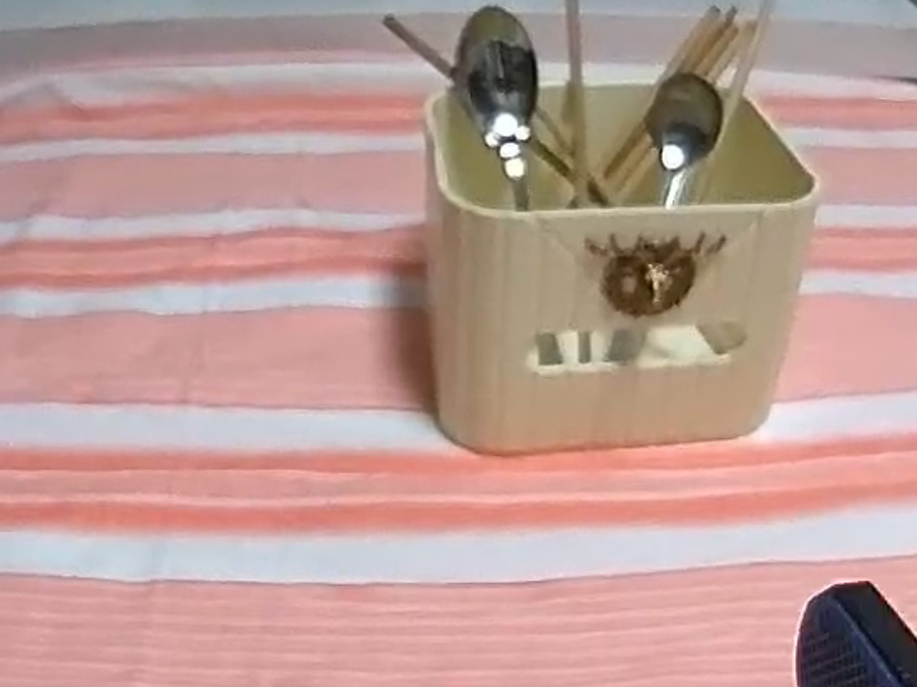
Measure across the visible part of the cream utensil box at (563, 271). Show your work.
True span ≈ 16.2 cm
Edge pixels: (427, 271), (803, 271)
Span in the image = 803 − 427 = 376 px
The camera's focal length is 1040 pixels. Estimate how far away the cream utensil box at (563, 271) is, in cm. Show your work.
Distance from the camera = focal length × true span ÷ span in the image = 1040 × 16.2 ÷ 376 = 44.8 cm
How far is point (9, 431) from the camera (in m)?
0.483
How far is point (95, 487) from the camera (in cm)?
45.2
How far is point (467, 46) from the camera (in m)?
0.479
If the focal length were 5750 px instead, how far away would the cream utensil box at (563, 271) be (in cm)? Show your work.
Distance from the camera = focal length × true span ÷ span in the image = 5750 × 16.2 ÷ 376 = 247.7 cm
